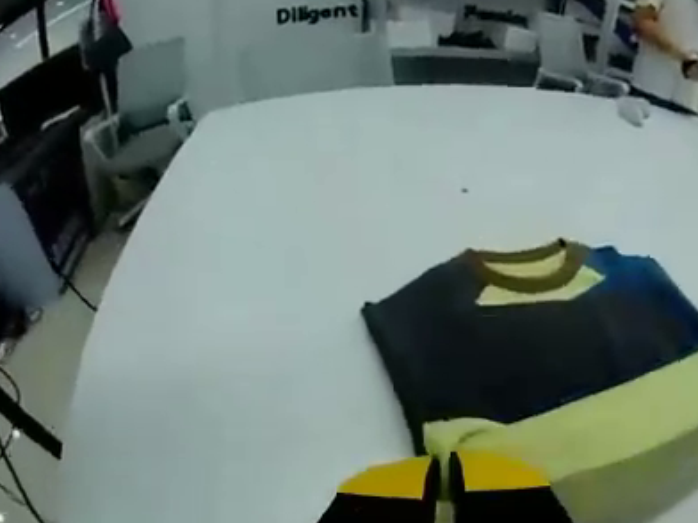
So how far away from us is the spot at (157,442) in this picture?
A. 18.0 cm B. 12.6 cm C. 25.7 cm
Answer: C. 25.7 cm
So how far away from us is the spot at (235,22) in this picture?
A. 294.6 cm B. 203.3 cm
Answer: B. 203.3 cm
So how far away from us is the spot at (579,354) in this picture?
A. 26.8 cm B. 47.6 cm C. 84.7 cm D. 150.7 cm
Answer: A. 26.8 cm
